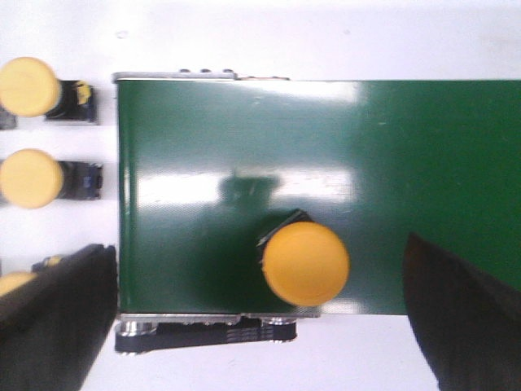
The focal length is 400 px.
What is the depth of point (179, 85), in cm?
25.1
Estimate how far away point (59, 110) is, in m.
0.275
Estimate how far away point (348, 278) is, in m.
0.251
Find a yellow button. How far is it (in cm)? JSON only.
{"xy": [306, 258], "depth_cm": 16.8}
